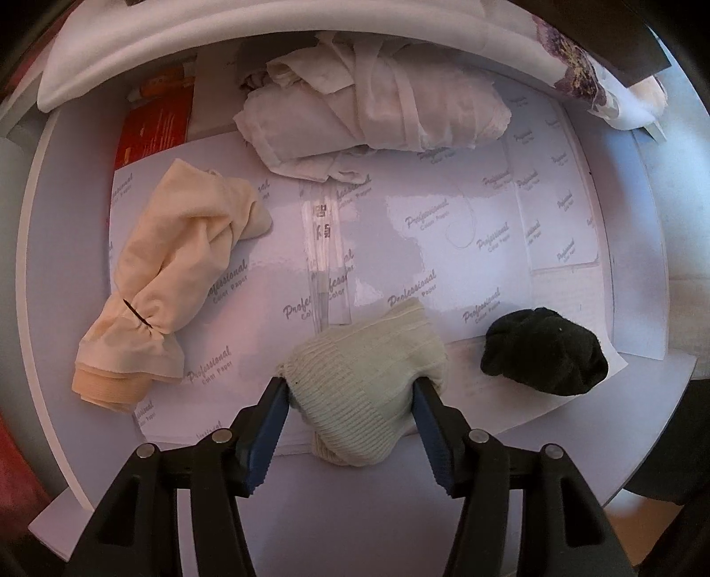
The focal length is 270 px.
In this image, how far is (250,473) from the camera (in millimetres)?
61

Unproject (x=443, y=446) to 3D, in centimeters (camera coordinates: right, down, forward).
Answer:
(2.8, 4.2, 7.1)

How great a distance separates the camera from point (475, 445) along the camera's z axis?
0.211 feet

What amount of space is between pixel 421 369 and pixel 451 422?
2.9 cm

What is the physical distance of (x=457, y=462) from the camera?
0.206 ft

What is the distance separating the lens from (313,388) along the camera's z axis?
9.9cm

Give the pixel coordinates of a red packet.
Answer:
(155, 126)

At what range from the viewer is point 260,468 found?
0.07 m

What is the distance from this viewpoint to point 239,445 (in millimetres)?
66

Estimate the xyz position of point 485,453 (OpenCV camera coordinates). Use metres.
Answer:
(0.037, 0.040, 0.060)

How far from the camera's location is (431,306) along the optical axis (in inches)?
6.06

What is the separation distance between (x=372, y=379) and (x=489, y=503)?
0.06 metres

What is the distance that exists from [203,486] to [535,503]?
84 mm

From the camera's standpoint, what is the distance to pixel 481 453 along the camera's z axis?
61mm

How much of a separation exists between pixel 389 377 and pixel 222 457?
0.219 ft
